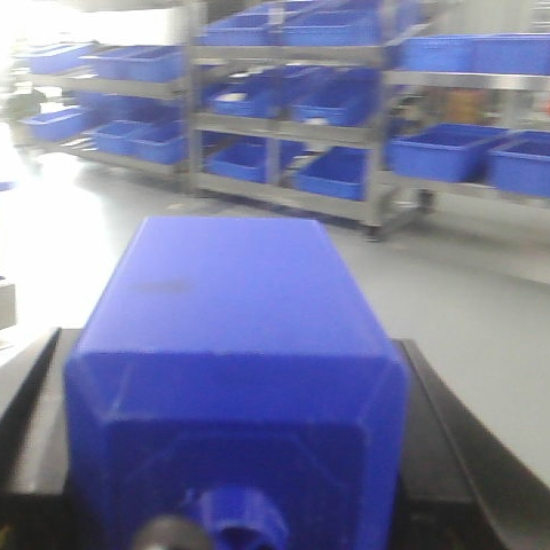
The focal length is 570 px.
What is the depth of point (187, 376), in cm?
7.6
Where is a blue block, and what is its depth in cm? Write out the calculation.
Location: (235, 377)
Edge pixels: (65, 383), (407, 383)
Apparent span = 407 - 65 = 342 px
Actual span ≈ 4.6 cm
Distance from the camera = focal length * actual span / apparent span = 570 * 4.6 / 342 = 7.7 cm
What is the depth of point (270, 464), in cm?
7.4
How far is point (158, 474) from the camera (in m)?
0.07
